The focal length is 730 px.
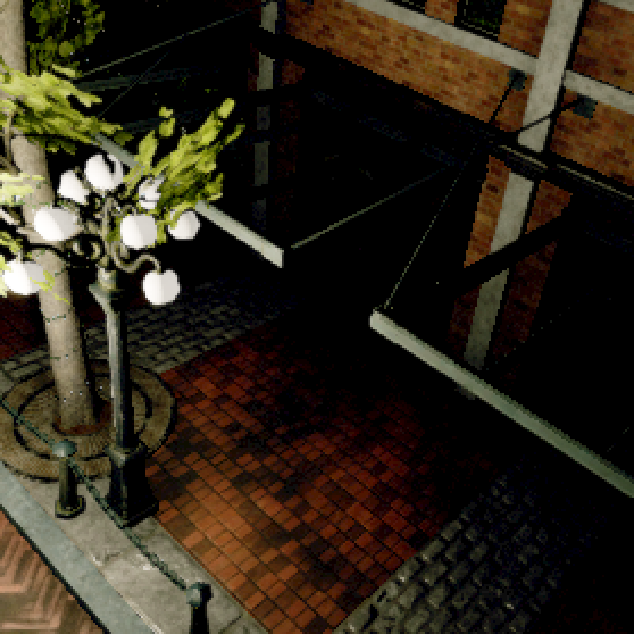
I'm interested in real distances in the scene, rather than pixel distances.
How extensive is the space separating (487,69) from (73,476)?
564 cm

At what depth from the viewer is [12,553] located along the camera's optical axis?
7255 millimetres

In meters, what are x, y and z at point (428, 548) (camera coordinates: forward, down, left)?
(7.26, 2.30, -1.16)

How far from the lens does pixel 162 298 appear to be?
5.32 metres

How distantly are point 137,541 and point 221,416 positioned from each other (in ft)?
7.40

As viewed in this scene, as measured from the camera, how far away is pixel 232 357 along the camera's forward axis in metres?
9.43

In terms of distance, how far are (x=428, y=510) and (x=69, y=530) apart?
3.44 metres

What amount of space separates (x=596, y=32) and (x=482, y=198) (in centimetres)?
222

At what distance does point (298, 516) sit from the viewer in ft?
24.8

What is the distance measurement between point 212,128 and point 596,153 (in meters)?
3.69

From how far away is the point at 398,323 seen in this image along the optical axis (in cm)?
536

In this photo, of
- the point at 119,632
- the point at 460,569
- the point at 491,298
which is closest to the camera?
the point at 119,632

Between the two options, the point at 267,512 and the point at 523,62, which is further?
the point at 267,512

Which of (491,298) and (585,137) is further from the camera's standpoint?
(491,298)

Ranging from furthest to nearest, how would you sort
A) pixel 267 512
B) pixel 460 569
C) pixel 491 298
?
pixel 491 298, pixel 267 512, pixel 460 569

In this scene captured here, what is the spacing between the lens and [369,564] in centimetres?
713

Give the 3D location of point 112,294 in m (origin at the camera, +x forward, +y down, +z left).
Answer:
(5.85, -0.19, 1.49)

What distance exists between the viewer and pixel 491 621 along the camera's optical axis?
6659 millimetres

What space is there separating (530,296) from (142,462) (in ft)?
14.3

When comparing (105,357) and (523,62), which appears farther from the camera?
(105,357)

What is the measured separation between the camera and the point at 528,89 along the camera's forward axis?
702 cm

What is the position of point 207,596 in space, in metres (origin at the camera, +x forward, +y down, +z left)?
(5.86, 2.12, 0.77)

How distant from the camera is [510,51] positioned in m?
6.92
